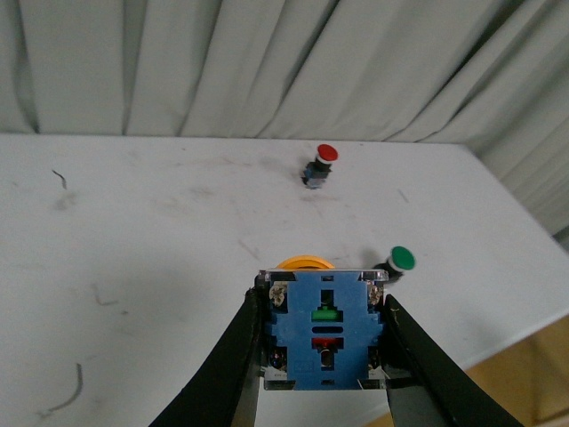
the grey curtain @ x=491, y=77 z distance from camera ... 28.3 inches
